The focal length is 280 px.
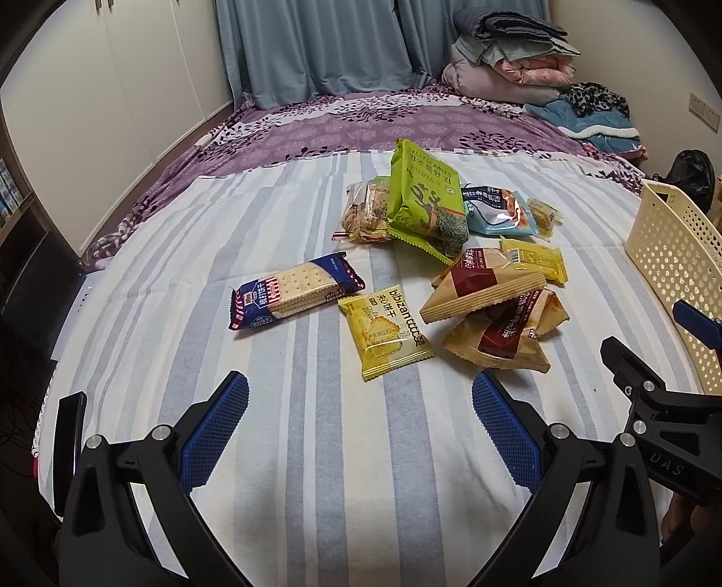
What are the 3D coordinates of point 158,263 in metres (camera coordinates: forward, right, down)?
(0.344, -0.307, -0.051)

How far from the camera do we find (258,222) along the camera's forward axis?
37.1 centimetres

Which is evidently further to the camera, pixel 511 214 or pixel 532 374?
pixel 511 214

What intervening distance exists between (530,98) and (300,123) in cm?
108.8

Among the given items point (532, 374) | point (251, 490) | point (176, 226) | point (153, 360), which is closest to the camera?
point (251, 490)

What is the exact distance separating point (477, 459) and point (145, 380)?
0.973 feet

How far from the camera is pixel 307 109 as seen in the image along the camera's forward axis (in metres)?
1.024

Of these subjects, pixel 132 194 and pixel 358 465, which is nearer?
pixel 358 465

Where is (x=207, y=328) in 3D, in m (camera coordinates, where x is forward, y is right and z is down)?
(0.244, -0.148, 0.032)

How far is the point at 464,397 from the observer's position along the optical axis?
0.179 metres

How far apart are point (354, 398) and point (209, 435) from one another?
127mm

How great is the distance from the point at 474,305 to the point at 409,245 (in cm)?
14.1

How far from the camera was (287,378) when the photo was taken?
20.4cm

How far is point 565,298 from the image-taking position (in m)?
0.216

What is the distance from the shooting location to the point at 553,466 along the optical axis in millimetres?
49

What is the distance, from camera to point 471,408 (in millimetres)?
172

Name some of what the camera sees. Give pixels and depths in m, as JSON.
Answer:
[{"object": "green seaweed bag", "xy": [424, 198], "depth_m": 0.243}, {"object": "blue cracker pack", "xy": [296, 289], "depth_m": 0.238}, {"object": "striped bed sheet", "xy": [270, 451], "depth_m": 0.165}, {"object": "yellow biscuit pack", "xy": [386, 334], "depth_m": 0.208}]

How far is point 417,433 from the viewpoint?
6.57 inches
